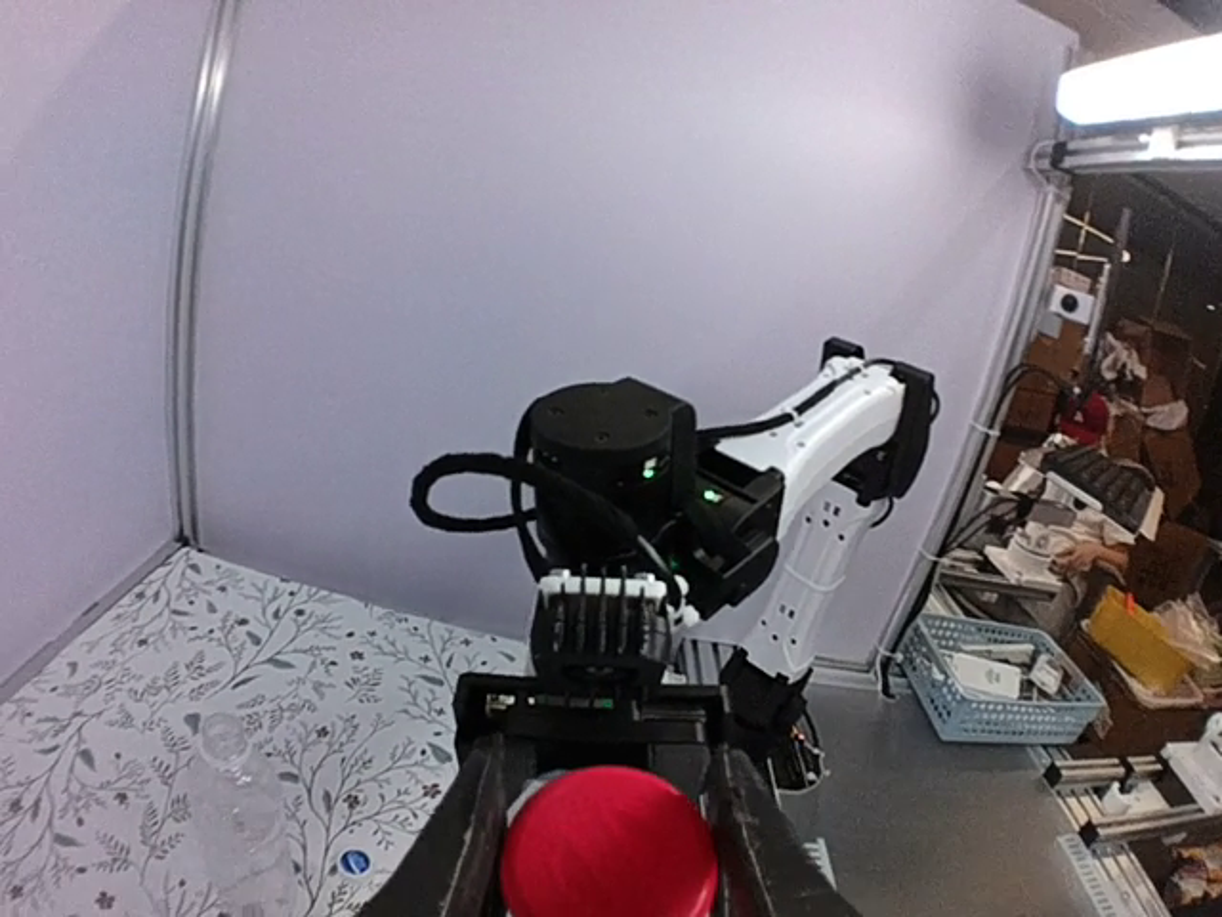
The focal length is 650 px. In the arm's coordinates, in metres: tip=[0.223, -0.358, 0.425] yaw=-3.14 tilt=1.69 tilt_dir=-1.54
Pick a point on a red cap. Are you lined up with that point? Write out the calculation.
Red cap: pixel (608, 841)
Where the gripper would land if it went straight down: below the image
Gap right in the image ~ -0.001 m
Gap up in the image ~ -0.015 m (as if seen from straight overhead; perspective puts the point's pixel above the landing spot)
Image right, in the arm's axes = (cos(yaw), sin(yaw)) = (cos(-3.14), sin(-3.14)) = (-1.000, -0.002)
Image up, in the arm's axes = (-sin(yaw), cos(yaw)) = (0.002, -1.000)
Move = gap right * image right + gap up * image up = -0.001 * (-1.000, -0.002) + (-0.015) * (0.002, -1.000) = (0.001, 0.015) m
New position = tip + move = (0.223, -0.358) + (0.001, 0.015) = (0.224, -0.343) m
Length of the move = sqrt(0.001**2 + 0.015**2) = 0.015 m
Lined up (within 0.02 m)? 0.015 < 0.02, so yes
